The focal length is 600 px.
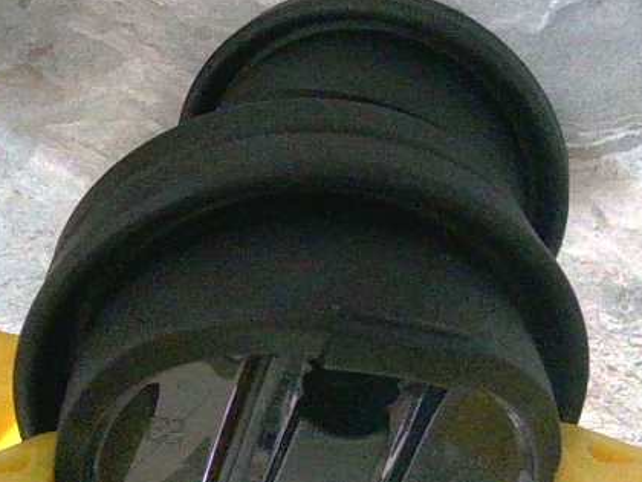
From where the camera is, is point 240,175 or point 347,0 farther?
point 347,0

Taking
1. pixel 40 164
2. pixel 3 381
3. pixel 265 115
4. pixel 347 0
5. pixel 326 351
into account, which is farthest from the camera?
pixel 40 164

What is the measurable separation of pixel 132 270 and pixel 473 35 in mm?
74

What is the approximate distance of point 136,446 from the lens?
0.08 meters

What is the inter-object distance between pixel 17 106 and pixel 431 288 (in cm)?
13.7

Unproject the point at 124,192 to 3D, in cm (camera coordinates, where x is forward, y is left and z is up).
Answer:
(7.9, 2.6, 0.7)

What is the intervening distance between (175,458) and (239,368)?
0.73 inches

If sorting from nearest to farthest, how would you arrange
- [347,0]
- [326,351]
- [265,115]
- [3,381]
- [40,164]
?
[326,351], [265,115], [347,0], [3,381], [40,164]

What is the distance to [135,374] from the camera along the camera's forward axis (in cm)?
6.8

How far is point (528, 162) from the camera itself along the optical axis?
12.0 cm

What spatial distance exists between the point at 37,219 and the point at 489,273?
0.15 meters

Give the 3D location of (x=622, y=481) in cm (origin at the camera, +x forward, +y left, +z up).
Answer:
(7.4, -3.7, -2.9)

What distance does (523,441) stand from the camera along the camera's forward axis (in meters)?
0.08

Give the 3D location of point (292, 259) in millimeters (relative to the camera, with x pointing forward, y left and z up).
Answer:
(69, 3, -2)

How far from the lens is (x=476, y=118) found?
111 mm

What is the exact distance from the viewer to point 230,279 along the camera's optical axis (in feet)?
0.22

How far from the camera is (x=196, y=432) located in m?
0.08

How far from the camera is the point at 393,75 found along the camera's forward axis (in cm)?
10.8

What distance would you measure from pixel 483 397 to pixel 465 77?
0.07m

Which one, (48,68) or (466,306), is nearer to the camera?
(466,306)

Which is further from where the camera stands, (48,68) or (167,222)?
(48,68)

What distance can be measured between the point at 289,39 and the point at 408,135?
0.164ft

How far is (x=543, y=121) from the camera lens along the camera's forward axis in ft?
0.37
